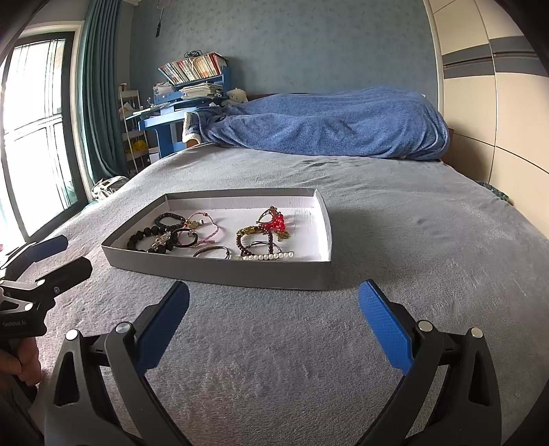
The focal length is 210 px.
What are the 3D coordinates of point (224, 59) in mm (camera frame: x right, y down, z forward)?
(-416, -1448, 1393)

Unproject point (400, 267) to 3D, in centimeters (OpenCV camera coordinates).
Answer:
(15.4, 5.1, 21.5)

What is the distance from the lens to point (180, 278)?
21.6 centimetres

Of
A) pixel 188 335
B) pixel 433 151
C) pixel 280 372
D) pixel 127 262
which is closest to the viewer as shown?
pixel 280 372

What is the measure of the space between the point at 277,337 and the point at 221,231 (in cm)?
19.4

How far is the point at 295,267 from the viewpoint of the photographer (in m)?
0.19

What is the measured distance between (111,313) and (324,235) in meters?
0.26

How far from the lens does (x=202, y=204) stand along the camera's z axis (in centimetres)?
37.8

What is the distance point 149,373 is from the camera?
11.6cm

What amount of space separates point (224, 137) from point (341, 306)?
3.392ft

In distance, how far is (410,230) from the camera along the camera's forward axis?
28.4cm

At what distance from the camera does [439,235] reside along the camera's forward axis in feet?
0.87

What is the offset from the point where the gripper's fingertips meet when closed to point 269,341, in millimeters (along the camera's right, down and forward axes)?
(-3, 58, 23)

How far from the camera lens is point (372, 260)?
0.769ft

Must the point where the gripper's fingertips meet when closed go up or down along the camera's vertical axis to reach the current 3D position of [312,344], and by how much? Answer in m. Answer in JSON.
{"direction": "down", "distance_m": 0.059}

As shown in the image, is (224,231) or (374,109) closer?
(224,231)

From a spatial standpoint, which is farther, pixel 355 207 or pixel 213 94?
pixel 213 94

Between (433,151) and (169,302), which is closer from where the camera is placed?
(169,302)

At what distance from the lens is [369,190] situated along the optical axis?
451mm

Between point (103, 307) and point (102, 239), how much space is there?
20.0cm

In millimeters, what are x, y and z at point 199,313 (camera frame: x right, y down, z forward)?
(-69, 83, 179)

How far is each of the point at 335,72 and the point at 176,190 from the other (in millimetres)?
1642

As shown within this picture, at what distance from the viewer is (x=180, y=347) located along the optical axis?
143 mm

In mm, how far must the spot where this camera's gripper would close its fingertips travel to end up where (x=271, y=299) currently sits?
74

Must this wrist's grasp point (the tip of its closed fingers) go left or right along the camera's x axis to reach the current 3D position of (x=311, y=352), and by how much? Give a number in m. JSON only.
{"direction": "right", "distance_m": 0.029}

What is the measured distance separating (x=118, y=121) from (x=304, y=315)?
7.752 ft

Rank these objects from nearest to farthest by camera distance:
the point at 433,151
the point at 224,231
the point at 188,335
the point at 188,335 < the point at 224,231 < the point at 433,151
